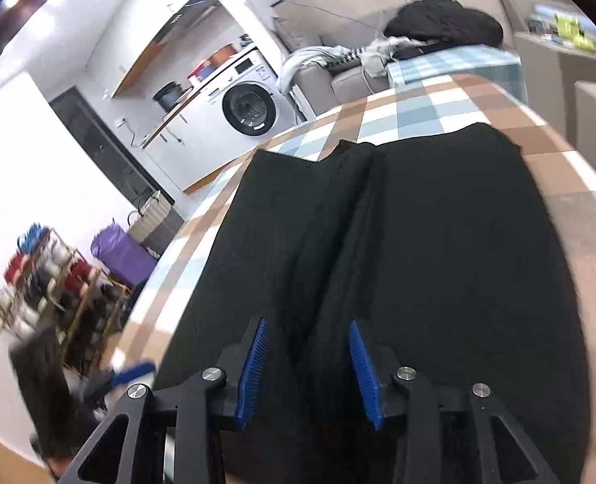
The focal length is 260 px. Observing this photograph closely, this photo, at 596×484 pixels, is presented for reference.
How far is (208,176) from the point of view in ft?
9.304

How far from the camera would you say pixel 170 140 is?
98.19 inches

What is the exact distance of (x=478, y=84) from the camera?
0.323 metres

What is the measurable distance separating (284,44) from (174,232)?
1.709m

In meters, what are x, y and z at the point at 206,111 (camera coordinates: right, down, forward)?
(-0.884, -1.269, 2.124)

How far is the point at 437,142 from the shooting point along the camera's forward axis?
231mm

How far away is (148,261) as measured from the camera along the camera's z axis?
1558 mm

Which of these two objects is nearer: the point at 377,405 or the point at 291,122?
the point at 377,405

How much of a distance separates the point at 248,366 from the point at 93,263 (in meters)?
2.029

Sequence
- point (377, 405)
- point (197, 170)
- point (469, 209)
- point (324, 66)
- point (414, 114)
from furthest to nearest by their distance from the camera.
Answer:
point (197, 170) → point (324, 66) → point (414, 114) → point (469, 209) → point (377, 405)

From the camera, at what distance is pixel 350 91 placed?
1473 mm

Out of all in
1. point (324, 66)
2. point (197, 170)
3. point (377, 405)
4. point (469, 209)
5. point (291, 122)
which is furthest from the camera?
point (197, 170)

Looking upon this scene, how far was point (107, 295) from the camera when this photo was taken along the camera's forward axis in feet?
4.493

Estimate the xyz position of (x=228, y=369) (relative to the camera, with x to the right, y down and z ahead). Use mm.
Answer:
(-24, 43, 78)

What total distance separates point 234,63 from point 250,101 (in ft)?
1.257

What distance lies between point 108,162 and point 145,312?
125.05 inches

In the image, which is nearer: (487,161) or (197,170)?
(487,161)

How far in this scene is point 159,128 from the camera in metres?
2.392

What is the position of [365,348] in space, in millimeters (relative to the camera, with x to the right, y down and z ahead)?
(26, 40, 88)

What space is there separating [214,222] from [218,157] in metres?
2.414

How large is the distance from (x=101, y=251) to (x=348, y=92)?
1914mm

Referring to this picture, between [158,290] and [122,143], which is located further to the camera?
[122,143]

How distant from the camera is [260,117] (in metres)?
2.030
